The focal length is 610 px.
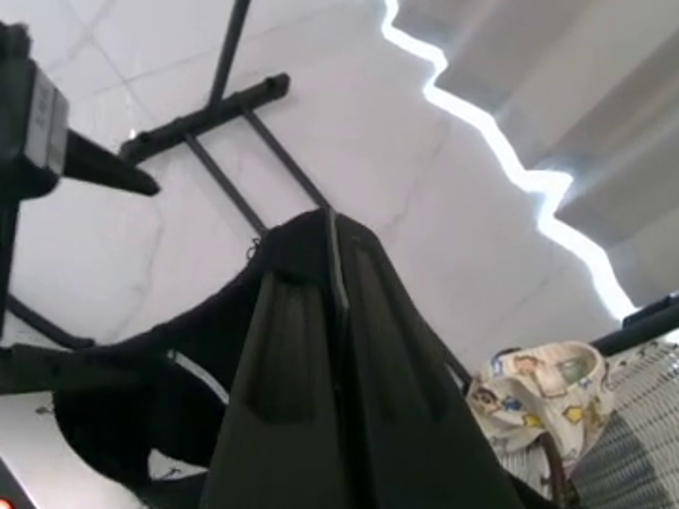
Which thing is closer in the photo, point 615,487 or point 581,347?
point 581,347

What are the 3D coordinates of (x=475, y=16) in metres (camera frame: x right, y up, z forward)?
(0.280, 0.497, 1.299)

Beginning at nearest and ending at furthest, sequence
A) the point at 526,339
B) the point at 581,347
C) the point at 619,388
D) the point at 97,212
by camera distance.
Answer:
the point at 581,347 < the point at 619,388 < the point at 97,212 < the point at 526,339

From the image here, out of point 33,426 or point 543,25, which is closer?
point 33,426

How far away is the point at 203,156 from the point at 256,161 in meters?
0.108

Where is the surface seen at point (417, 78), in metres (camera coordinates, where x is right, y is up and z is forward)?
(0.173, 0.404, 1.418)

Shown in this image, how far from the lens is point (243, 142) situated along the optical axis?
120.8 cm

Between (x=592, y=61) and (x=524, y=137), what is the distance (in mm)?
221

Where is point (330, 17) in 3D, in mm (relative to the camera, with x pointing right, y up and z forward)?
(-24, 548, 1408)

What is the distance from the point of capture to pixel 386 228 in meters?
1.246

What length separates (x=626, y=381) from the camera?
0.837m

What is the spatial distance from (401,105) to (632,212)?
0.515 meters

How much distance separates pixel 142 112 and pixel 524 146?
2.642 feet

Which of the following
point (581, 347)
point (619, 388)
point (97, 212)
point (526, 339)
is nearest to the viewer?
point (581, 347)

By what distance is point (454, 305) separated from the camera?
122.7 cm

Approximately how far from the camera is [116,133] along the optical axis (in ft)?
3.658

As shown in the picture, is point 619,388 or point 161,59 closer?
point 619,388

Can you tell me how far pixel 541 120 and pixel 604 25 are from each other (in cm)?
22.4

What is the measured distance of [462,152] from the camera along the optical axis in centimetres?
138.1

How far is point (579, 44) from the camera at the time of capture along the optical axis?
117.8cm

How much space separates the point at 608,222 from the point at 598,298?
162 mm

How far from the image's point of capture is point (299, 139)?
1263 millimetres

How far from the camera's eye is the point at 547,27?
1205 millimetres
